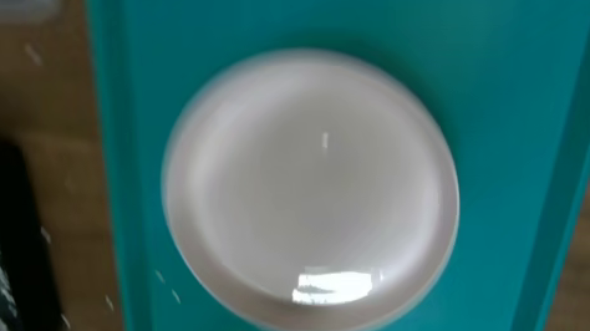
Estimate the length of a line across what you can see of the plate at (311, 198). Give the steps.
Actual size ≈ 19.0 cm
Edge pixels: (163, 193), (457, 193)
Size in the image = 457 - 163 = 294 px
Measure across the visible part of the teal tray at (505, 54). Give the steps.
Actual size ≈ 30.6 cm
Edge pixels: (111, 204), (579, 204)
Size in the image = 579 - 111 = 468 px
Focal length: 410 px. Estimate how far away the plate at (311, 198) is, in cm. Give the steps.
Distance = focal length * actual size / size in the image = 410 * 19.0 / 294 = 26.5 cm
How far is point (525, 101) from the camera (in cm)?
24.0
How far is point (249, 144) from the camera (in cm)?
25.6
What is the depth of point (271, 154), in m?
0.256
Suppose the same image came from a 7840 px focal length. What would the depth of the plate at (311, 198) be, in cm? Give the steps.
Distance = focal length * actual size / size in the image = 7840 * 19.0 / 294 = 506.7 cm
